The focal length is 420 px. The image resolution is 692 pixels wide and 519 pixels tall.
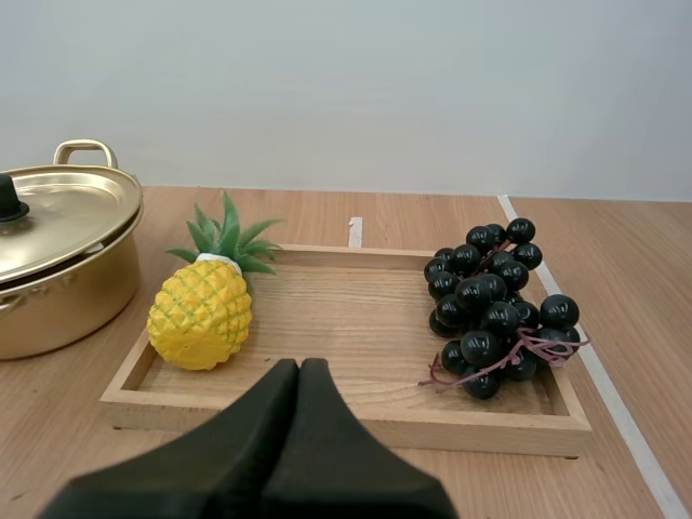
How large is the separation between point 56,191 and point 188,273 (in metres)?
0.161

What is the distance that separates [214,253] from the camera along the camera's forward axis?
284 millimetres

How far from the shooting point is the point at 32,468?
22.0 centimetres

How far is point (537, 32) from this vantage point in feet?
1.256

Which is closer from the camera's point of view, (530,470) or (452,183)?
(530,470)

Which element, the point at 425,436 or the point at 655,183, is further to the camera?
the point at 655,183

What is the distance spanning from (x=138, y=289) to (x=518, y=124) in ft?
1.288

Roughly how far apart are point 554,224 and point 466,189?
10.0 cm

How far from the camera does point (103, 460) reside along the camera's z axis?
22.4cm

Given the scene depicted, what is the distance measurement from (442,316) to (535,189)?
281mm

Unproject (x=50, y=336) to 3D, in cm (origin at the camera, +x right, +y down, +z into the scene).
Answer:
(-19.5, 4.9, 27.1)

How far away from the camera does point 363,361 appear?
10.65 inches

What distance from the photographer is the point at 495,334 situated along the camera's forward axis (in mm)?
231

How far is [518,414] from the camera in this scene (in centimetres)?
24.0

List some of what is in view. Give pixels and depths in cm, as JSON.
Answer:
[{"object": "yellow toy pineapple", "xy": [202, 311], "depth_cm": 22.9}, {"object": "pot", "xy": [60, 261], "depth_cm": 24.1}, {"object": "wooden tray", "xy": [357, 314], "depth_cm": 30.5}]

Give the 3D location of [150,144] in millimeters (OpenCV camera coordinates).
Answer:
(-219, -130, 461)

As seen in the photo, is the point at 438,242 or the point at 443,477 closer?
the point at 443,477

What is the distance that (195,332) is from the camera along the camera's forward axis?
229 mm
